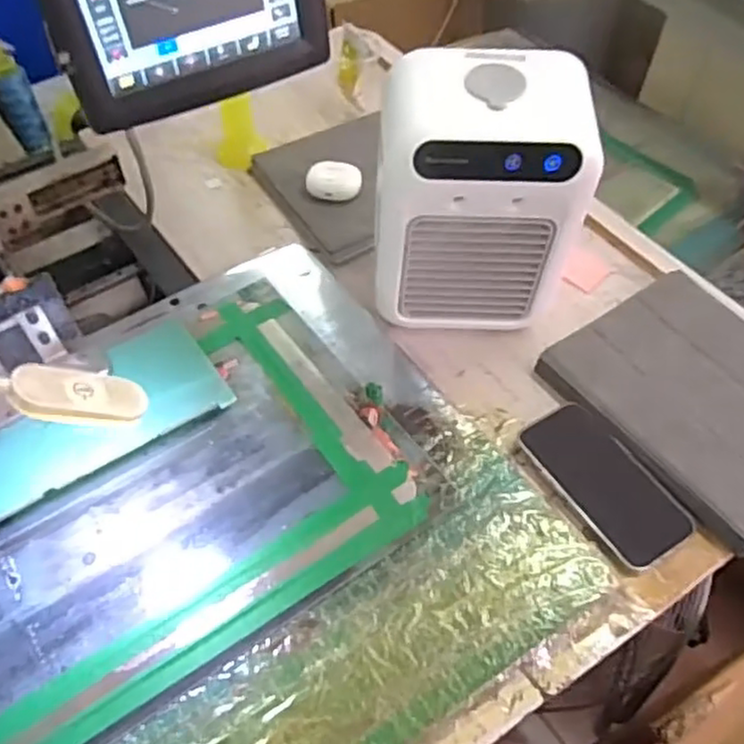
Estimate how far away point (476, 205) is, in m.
0.53
